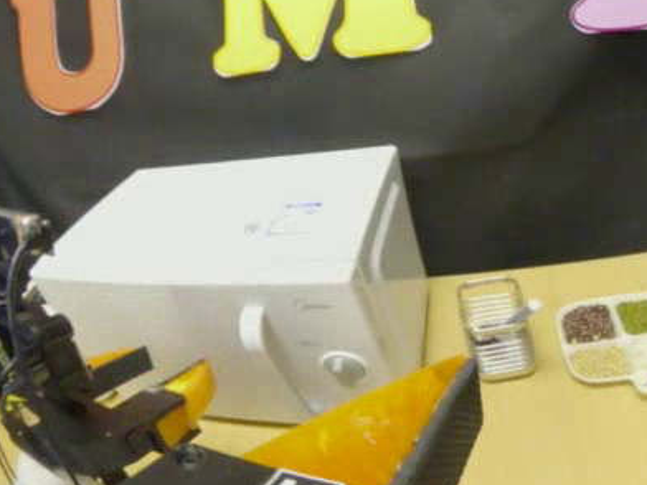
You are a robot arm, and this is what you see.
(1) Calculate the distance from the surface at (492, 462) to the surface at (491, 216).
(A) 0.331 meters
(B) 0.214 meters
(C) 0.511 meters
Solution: (C)
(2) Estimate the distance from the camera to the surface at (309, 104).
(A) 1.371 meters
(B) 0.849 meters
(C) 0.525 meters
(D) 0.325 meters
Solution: (B)
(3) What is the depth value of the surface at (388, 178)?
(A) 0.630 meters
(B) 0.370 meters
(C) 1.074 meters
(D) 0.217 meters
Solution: (A)
